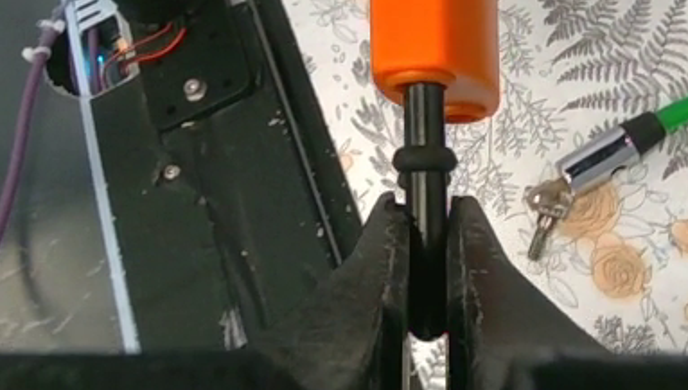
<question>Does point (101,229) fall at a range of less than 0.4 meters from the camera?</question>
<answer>Nope.</answer>
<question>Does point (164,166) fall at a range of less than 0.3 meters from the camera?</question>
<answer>Nope.</answer>
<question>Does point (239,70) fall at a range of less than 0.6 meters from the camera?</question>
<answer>Yep.</answer>
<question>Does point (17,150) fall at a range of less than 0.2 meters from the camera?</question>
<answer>Nope.</answer>
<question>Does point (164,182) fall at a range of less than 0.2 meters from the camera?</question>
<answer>Nope.</answer>
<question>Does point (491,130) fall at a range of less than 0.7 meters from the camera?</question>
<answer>Yep.</answer>
